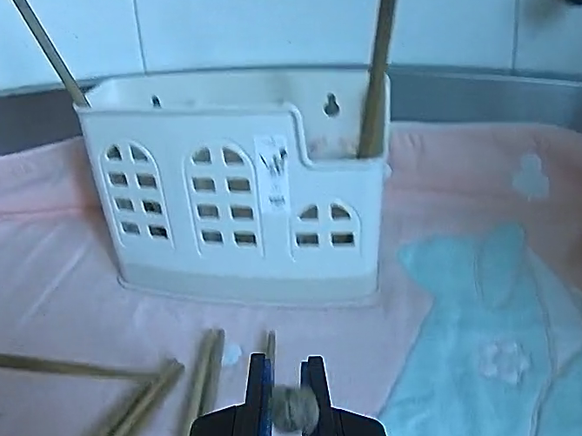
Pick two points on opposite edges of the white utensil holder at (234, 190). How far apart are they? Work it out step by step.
Real size ≈ 15.6 cm
Edges: (233, 70), (233, 300)
Size in pixels = 300 - 70 = 230 px
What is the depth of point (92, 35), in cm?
45.2
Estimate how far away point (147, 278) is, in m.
0.380
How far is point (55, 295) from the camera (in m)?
0.384
